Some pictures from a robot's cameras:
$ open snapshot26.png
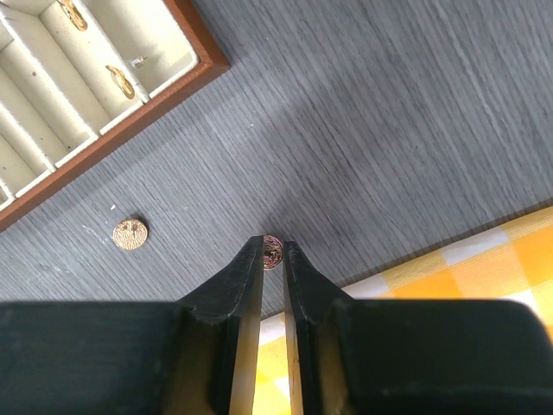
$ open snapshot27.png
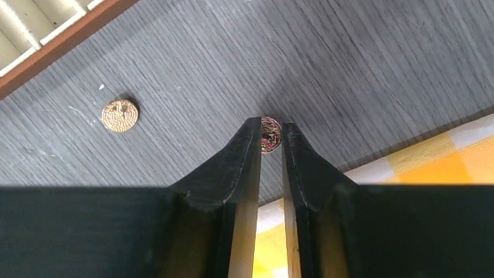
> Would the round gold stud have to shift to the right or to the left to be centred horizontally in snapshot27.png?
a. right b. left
a
